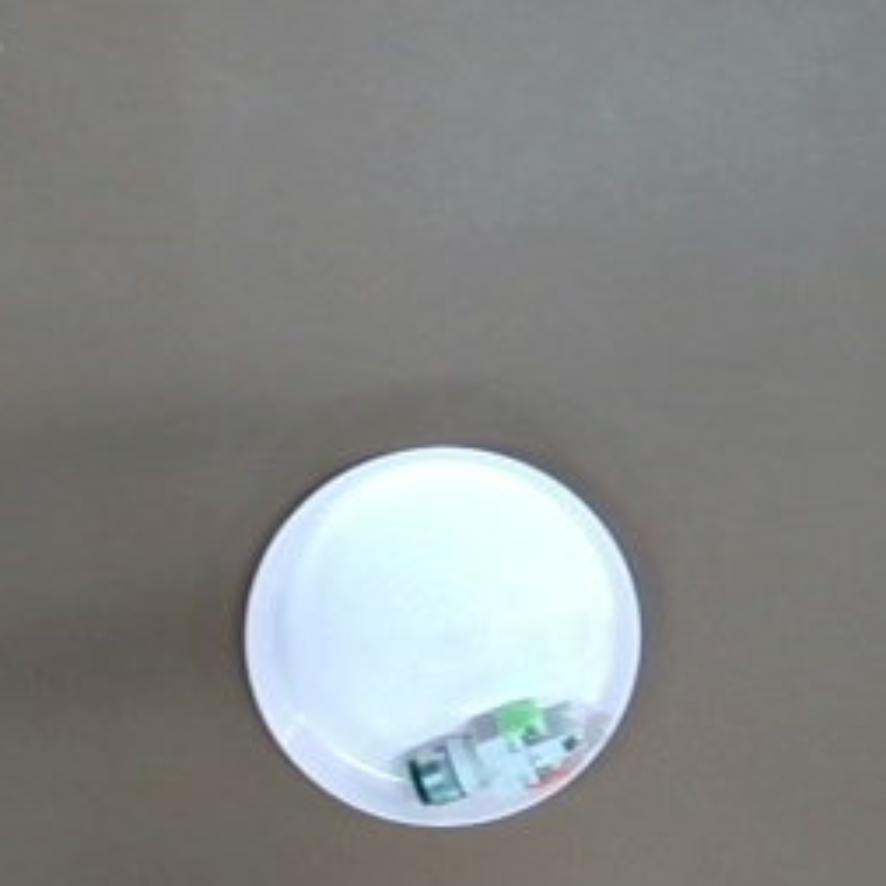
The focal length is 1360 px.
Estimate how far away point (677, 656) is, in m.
0.65
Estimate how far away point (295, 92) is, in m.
0.61
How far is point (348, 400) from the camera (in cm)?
63.6
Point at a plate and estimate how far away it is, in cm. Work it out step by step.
Pixel: (443, 586)
Edges: (246, 637), (639, 637)
Apparent size = 639 − 246 = 393 px
True size ≈ 18.5 cm
Distance from the camera = focal length × true size / apparent size = 1360 × 18.5 / 393 = 64.0 cm
